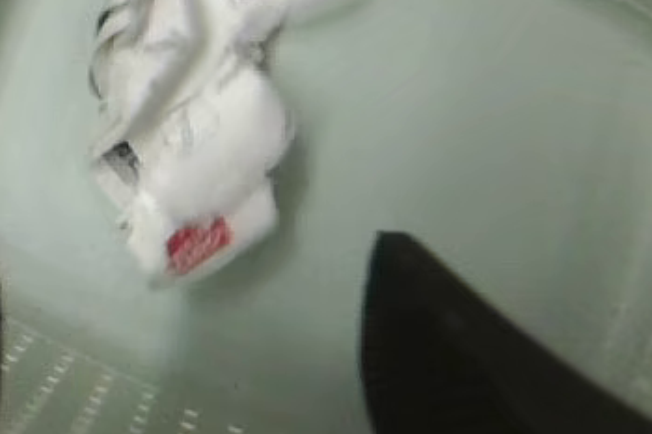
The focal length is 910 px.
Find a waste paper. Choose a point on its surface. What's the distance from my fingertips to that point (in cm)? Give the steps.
Where the fingertips would meet: at (185, 311), depth: about 12.1 cm
Waste paper: at (200, 90), depth: about 21.4 cm
Ahead = object depth - fingertip depth = 21.4 - 12.1 = 9.3 cm
Right of the fingertips: about 0.2 cm
Down from the fingertips: about -3.2 cm
Total distance = sqrt(ahead^2 + right^2 + down^2) = sqrt(9.3^2 + 0.2^2 + (-3.2)^2) = 9.8 cm
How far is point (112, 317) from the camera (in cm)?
21.5
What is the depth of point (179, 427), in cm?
20.4
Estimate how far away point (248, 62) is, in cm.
21.1
